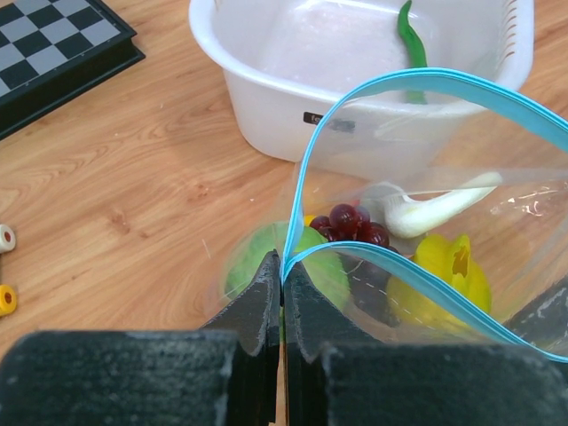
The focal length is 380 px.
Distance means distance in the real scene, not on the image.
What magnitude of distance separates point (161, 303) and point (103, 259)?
0.250 ft

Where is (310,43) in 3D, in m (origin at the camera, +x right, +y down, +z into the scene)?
(0.035, -0.229, 0.518)

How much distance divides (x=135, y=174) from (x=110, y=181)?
0.090 ft

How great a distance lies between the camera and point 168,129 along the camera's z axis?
45.3 centimetres

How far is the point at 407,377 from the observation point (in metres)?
0.03

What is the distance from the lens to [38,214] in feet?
1.31

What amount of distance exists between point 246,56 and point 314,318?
0.41m

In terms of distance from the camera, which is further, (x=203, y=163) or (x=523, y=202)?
(x=203, y=163)

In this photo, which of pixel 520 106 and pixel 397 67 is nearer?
pixel 520 106

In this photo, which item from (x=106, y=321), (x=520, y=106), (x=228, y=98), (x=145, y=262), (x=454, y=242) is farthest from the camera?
(x=228, y=98)

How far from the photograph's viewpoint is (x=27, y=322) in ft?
1.15

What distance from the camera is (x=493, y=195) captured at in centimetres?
24.0

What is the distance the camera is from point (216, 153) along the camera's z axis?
0.44 m

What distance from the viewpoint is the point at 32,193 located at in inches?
16.19

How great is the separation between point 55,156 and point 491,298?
0.45 meters

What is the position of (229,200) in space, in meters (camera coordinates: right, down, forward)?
(-0.058, -0.014, 0.411)

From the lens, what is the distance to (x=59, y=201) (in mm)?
408

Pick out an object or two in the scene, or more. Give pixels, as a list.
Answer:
- yellow fruit [445, 275]
